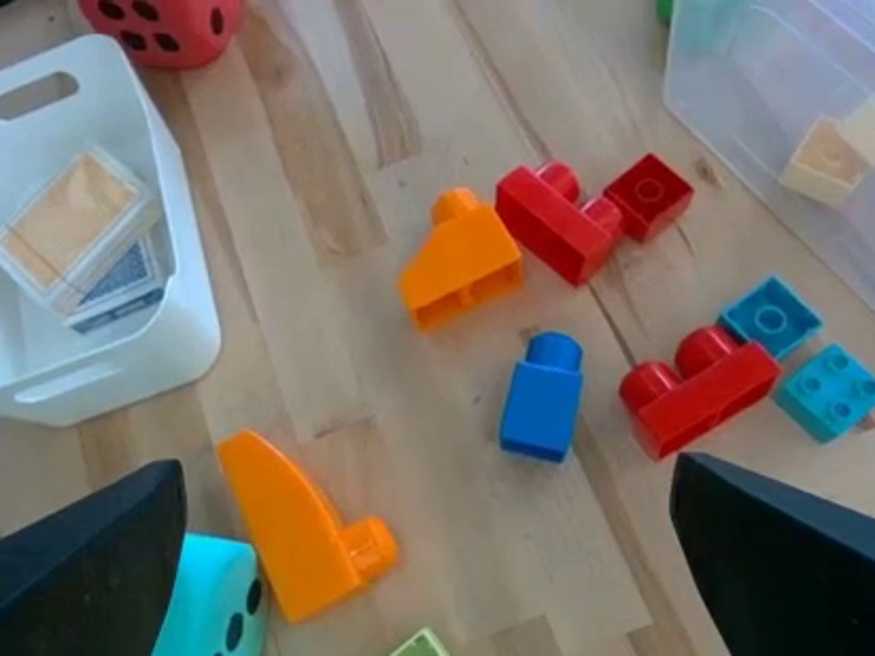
Looking from the camera, should the label 'the red die at pixel <175, 32> is on the left of the red studded plastic block at pixel <650, 192>' be rejected?
no

If the centre marker had to be moved to sit on the red studded plastic block at pixel <650, 192>, should the marker go right or left?
right

Suppose a robot must pull the red die at pixel <175, 32>, not push it, so it ends up further off-centre in the image. Which side of the red die at pixel <175, 32> should the gripper hold, left or right?
left

If the photo is rotated 90 degrees clockwise, which ends up farther left: the red studded plastic block at pixel <650, 192> or the red two-stud block at pixel <684, 404>?
the red two-stud block

